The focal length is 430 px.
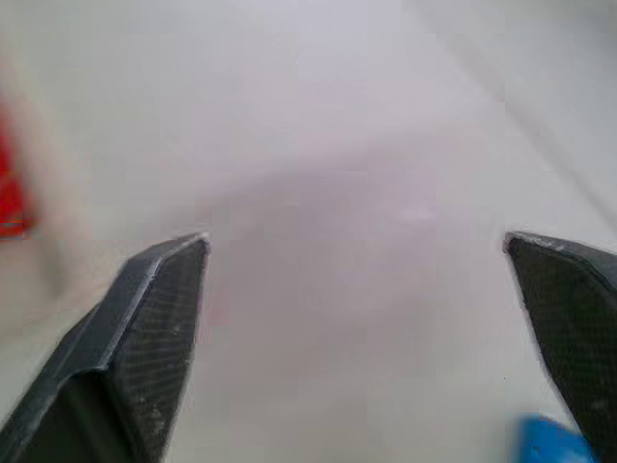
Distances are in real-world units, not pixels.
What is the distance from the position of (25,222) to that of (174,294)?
0.10 metres

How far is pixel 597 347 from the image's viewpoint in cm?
7.0

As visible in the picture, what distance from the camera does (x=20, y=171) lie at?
156mm

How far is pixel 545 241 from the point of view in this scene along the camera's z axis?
3.39 inches

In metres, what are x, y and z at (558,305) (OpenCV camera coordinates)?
(0.047, 0.014, 0.082)

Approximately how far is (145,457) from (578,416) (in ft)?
0.24

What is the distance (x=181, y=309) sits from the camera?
0.265 feet

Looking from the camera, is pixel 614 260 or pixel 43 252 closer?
pixel 614 260

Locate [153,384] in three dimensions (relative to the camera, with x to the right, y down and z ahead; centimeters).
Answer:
(-2.5, 2.4, 6.7)

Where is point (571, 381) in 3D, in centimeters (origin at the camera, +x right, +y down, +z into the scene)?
(4.7, 2.7, 7.8)

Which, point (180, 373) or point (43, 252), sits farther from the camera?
point (43, 252)

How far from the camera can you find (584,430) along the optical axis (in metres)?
0.07

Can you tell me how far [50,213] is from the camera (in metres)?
0.15

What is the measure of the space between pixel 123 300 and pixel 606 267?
3.09 inches

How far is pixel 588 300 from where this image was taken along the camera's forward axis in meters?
0.07

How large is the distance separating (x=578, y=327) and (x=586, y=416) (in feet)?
0.05

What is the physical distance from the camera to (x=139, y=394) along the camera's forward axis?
62mm

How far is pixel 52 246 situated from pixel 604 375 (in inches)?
6.26

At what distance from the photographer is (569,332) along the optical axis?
0.08m
